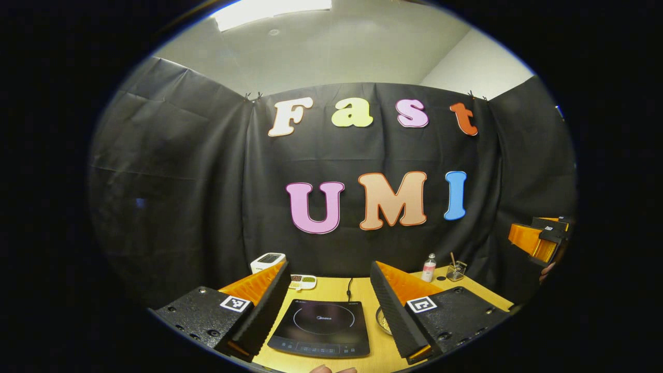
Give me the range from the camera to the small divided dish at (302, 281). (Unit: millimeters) Approximately 711 millimeters.
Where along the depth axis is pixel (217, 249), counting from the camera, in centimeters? Close to 65.6 centimeters.
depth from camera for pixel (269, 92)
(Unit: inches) It's 43.6 inches away.
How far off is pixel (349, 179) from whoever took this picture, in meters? Depth: 0.812 meters.
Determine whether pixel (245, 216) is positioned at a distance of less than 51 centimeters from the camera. no
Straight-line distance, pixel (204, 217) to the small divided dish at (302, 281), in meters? Roughly 0.609 meters.
